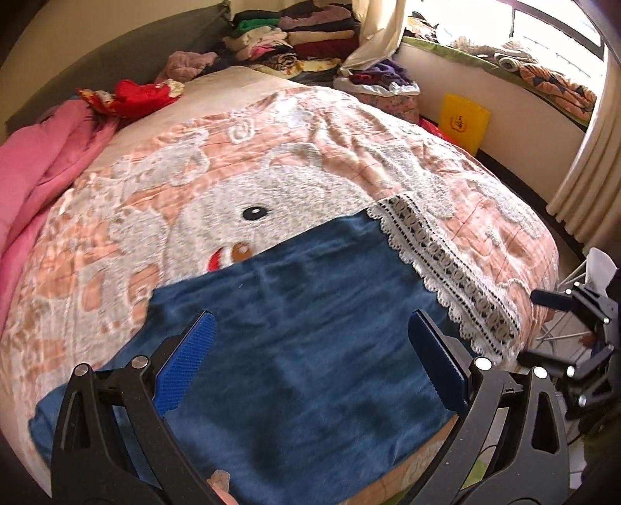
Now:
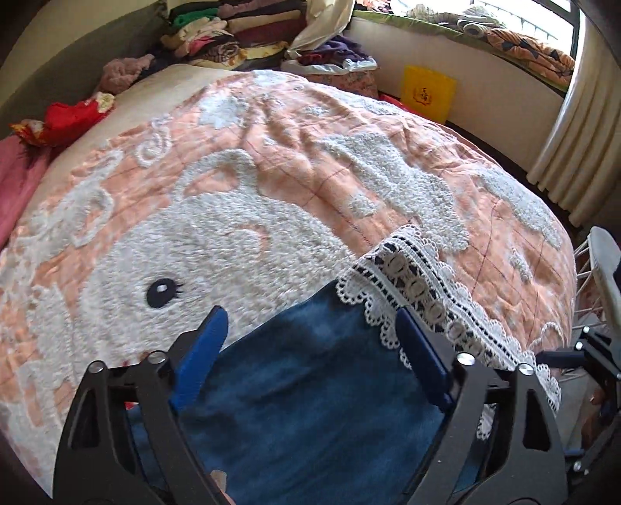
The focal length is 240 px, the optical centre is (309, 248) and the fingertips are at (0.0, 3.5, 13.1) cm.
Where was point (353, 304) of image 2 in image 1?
[375, 218]
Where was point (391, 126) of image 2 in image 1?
[414, 142]
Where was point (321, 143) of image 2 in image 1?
[365, 146]
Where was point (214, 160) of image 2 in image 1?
[291, 147]
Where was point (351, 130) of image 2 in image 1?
[386, 141]
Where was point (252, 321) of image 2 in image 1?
[317, 224]
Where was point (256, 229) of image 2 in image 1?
[321, 187]
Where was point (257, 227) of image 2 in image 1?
[322, 187]
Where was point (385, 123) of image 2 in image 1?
[411, 139]
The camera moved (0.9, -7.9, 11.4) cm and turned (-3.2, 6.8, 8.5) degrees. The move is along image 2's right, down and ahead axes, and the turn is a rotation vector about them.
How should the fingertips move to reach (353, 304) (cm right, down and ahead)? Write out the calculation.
Same point in image 1: (375, 218)
Lens distortion: small
Without the rotation = (375, 218) rotated by (3.2, -6.8, -8.5) degrees = (340, 198)
Shift in y = 198 - 304 = -106 px
Pixels from centre = 198 - 248 = -50 px
Depth = (focal length * move down - pixels from centre * move ahead) / shift = (240 * (-7.9) - (-50) * 11.4) / (-106) = (-1896 - (-570)) / (-106) = -1326 / (-106) = 12.5 cm
Right of the camera = (x - centre x) * depth / focal length = (353 - 309) * 12.5 / 240 = 2.3 cm
Down from the camera = (y - centre y) * depth / focal length = (304 - 248) * 12.5 / 240 = 2.9 cm
From the fingertips = (right, down, depth) - fingertips = (2.3, 2.9, 12.5) - (0.0, 3.5, 13.1) = (2.3, -0.6, -0.6) cm
Would closing now pinch that exact spot? maybe
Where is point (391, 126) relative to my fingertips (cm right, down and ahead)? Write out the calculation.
Same point in image 1: (414, 142)
Lens distortion: too large to triangulate
Estimated depth: about 26.5 cm
Right of the camera: about 10.4 cm
Down from the camera: about -15.5 cm
From the fingertips = (right, down, depth) - fingertips = (10.4, -15.5, 26.5) - (0.0, 3.5, 13.1) = (10.4, -19.0, 13.4) cm
Would closing now pinch that exact spot? no
